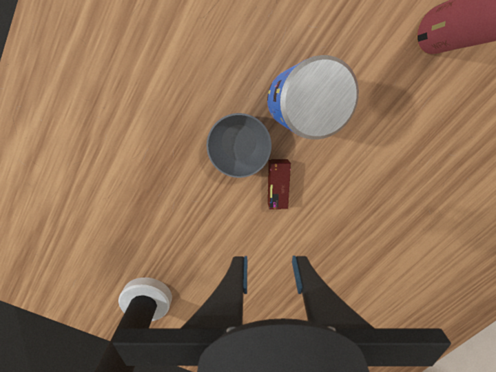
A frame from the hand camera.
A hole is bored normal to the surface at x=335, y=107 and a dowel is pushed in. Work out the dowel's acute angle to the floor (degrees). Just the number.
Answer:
90
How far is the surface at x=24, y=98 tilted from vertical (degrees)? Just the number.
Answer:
90
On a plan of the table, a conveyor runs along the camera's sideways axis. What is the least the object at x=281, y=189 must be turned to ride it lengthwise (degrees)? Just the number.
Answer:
89
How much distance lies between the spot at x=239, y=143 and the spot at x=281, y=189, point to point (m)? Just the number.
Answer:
0.091
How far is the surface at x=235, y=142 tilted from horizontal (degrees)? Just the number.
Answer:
0
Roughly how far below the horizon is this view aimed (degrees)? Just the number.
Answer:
68
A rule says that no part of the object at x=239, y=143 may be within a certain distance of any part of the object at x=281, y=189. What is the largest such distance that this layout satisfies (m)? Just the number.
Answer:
0.010
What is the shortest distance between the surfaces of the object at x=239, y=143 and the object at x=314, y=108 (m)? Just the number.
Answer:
0.016
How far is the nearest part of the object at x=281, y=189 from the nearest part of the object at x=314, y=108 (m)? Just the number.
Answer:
0.047
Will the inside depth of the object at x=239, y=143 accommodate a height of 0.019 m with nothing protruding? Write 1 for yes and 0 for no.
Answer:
1
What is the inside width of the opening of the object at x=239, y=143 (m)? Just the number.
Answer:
0.081
